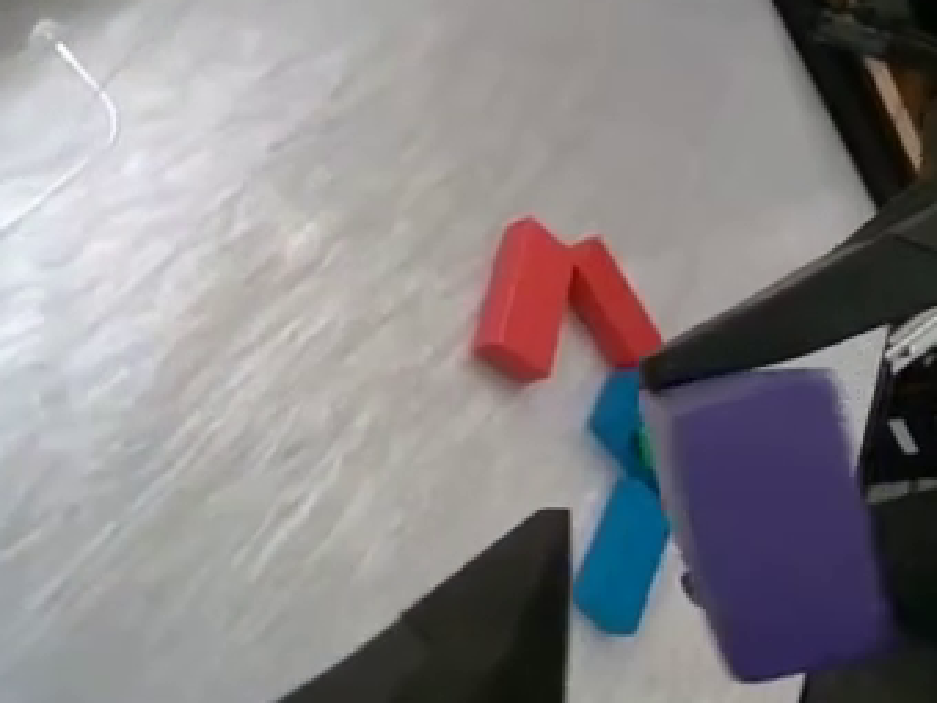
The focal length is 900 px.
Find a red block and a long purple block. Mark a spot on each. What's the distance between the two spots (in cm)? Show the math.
Red block: at (533, 263), depth ~ 35.7 cm
Long purple block: at (767, 508), depth ~ 7.9 cm
Offset across the image ~ 7.3 cm
Depth offset = 35.7 - 7.9 = 27.8 cm
Distance = sqrt(offset across the image**2 + depth offset**2) = sqrt(7.3**2 + 27.8**2) = 28.7 cm
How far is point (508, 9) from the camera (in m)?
0.399
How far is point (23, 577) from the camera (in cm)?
21.7
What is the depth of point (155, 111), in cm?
26.4
